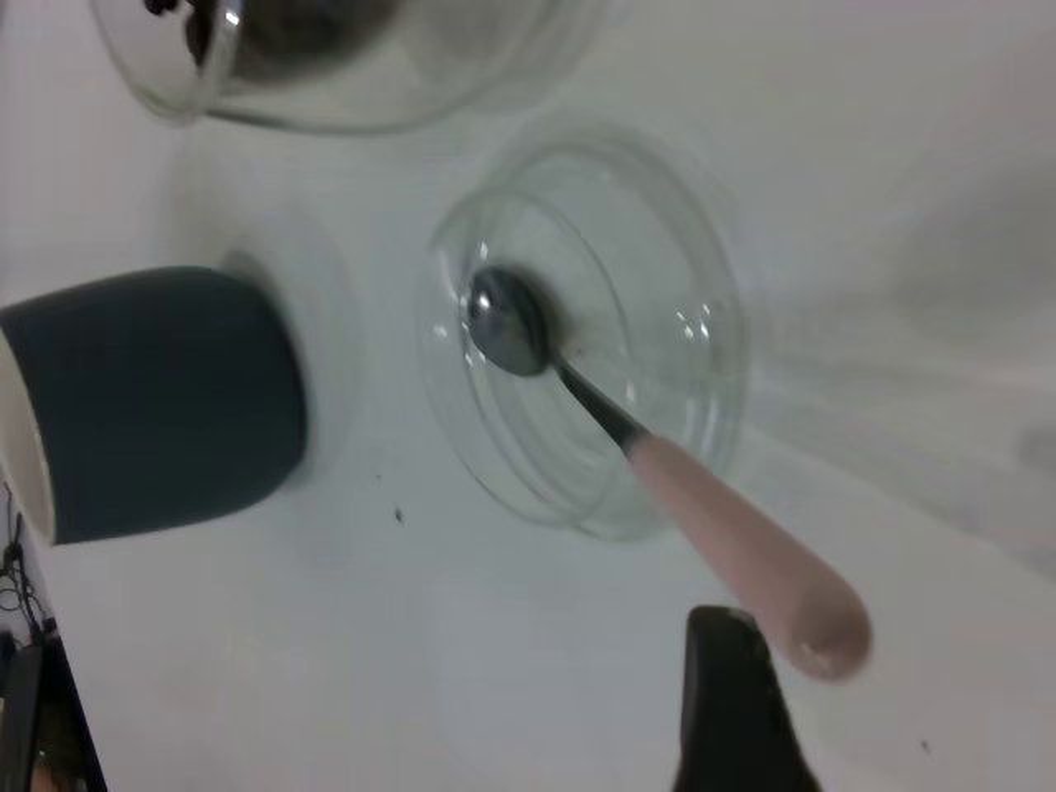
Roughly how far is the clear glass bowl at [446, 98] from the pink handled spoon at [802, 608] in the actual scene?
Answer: About 170mm
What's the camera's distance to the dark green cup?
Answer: About 328mm
